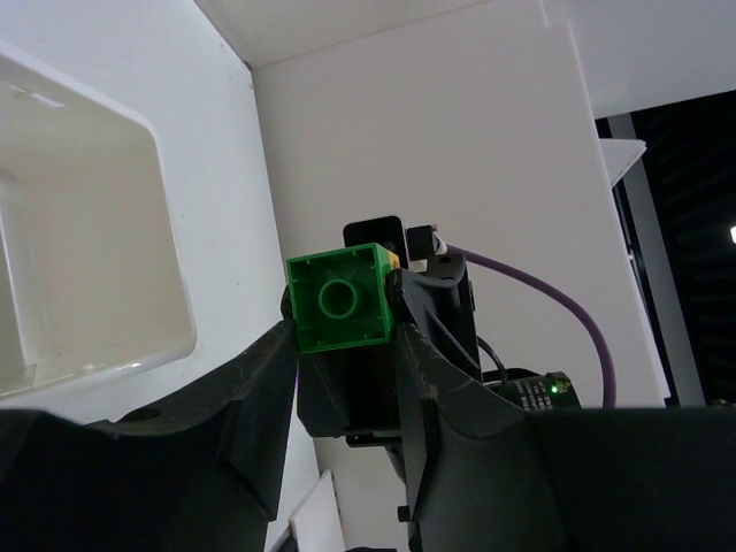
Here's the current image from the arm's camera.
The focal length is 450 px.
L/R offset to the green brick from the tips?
6 mm left.
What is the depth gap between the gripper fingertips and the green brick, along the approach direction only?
14 mm.
